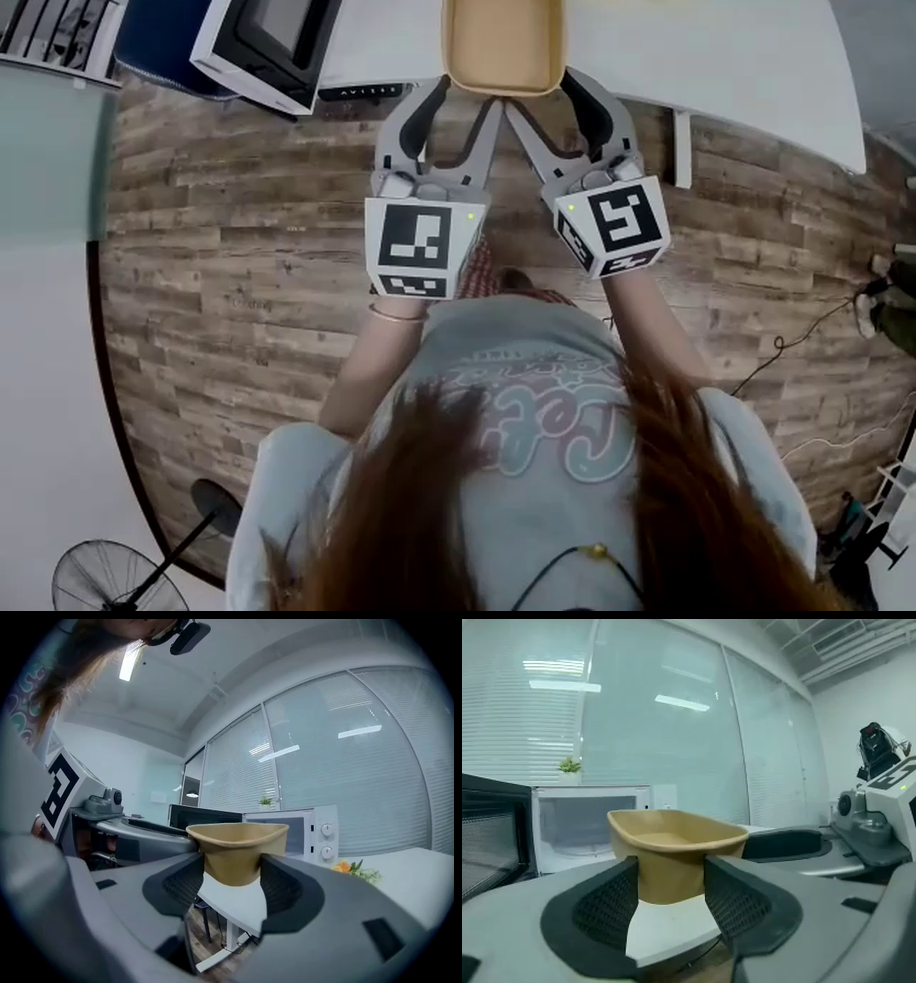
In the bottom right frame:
[request] In this picture, how far from the camera is the spot at pixel (650,626)?
[reply] approx. 77.8 cm
[request] Depth-wise, which is further back, the spot at pixel (586,840) or the spot at pixel (542,854)?
[reply] the spot at pixel (586,840)
[request] Depth estimate for the spot at pixel (514,732), please.
[reply] approx. 45.7 cm
[request] How far back from the lens is the spot at pixel (742,788)?
[reply] approx. 118.1 cm
[request] Is the spot at pixel (756,905) or the spot at pixel (726,776) the nearer one?
[reply] the spot at pixel (756,905)
